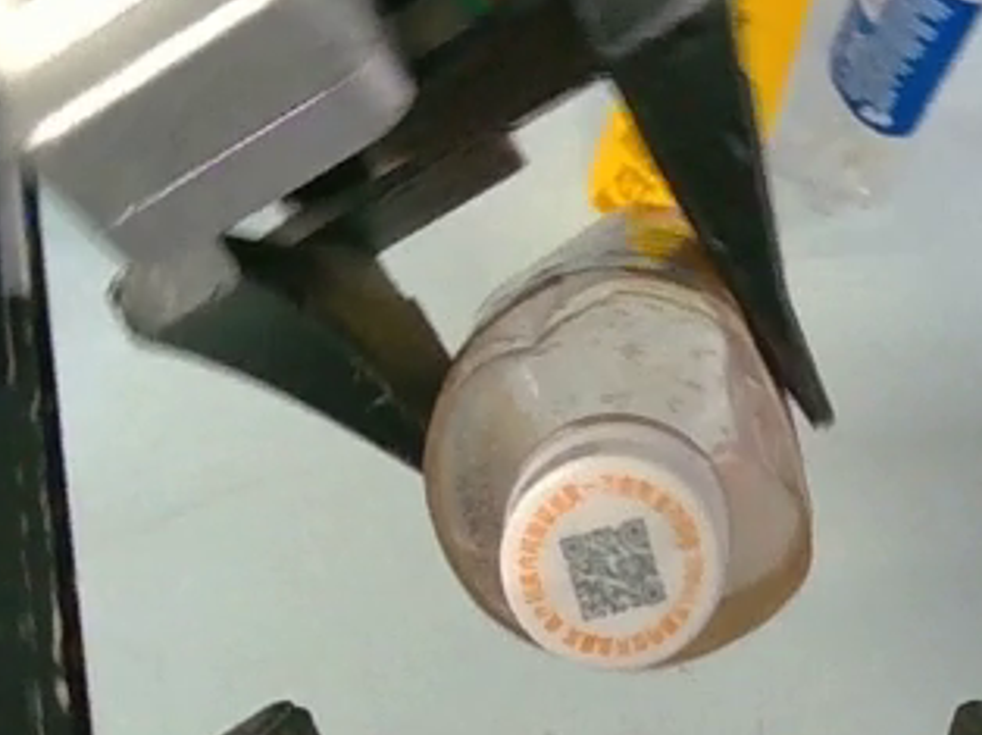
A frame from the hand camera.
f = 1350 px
what depth is the bottle at (x=611, y=455) at I'd say 167 mm.
What gripper opening do I need for the white cap at (x=611, y=548)? 28 mm, roughly.
Can you tell how far the white cap at (x=611, y=548) is from the camera? Estimated at 170 mm.
